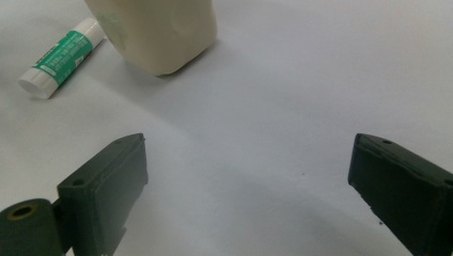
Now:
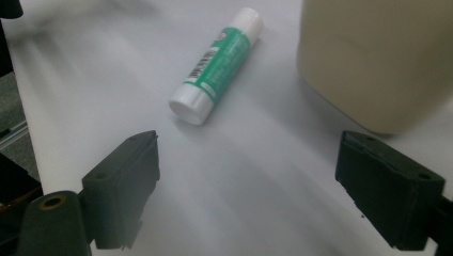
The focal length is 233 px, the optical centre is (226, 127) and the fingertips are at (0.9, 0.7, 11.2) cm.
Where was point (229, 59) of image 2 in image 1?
[67, 50]
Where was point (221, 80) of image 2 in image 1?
[61, 64]
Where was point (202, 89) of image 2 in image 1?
[41, 69]
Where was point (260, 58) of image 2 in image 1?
[103, 51]
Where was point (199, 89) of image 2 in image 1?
[38, 69]
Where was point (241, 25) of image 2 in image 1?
[82, 29]
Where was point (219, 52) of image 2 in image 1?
[58, 46]
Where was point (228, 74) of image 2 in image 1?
[67, 60]
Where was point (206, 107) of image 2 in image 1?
[46, 82]
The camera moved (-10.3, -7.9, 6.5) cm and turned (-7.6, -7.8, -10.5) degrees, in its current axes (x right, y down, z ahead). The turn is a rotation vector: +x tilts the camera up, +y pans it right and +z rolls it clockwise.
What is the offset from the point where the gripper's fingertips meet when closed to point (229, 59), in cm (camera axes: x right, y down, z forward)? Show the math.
In image 1: (67, 50)
Lens distortion: small
With the camera's turn undone = (67, 50) rotated by (7.6, 7.8, 10.5) degrees = (120, -4)
Disparity in x = 120 − 229 = -109 px
Pixels from centre = 120 − 226 = -106 px
Depth = (focal length × move right − pixels from centre × move ahead) / disparity = (233 × (-10.3) − (-106) × 6.5) / (-109) = (-2399.9 − (-689)) / (-109) = -1710.9 / (-109) = 15.7 cm
Right of the camera = (x − centre x) × depth / focal length = (229 − 226) × 15.7 / 233 = 0.2 cm
Down from the camera = (y − centre y) × depth / focal length = (59 − 127) × 15.7 / 233 = -4.6 cm
Offset = (right, down, depth) − fingertips = (0.2, -4.6, 15.7) − (0.9, 0.7, 11.2) = (-0.7, -5.3, 4.5) cm
Would the fingertips close on that exact spot? no
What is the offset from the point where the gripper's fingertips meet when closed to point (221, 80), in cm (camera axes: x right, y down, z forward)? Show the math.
In image 1: (61, 64)
Lens distortion: small
With the camera's turn undone = (61, 64) rotated by (7.6, 7.8, 10.5) degrees = (114, 10)
Disparity in x = 114 − 221 = -107 px
Pixels from centre = 114 − 226 = -112 px
Depth = (focal length × move right − pixels from centre × move ahead) / disparity = (233 × (-10.3) − (-112) × 6.5) / (-107) = (-2399.9 − (-728)) / (-107) = -1671.9 / (-107) = 15.6 cm
Right of the camera = (x − centre x) × depth / focal length = (221 − 226) × 15.6 / 233 = -0.3 cm
Down from the camera = (y − centre y) × depth / focal length = (80 − 127) × 15.6 / 233 = -3.1 cm
Offset = (right, down, depth) − fingertips = (-0.3, -3.1, 15.6) − (0.9, 0.7, 11.2) = (-1.2, -3.8, 4.4) cm
Would the fingertips close on that exact spot? no
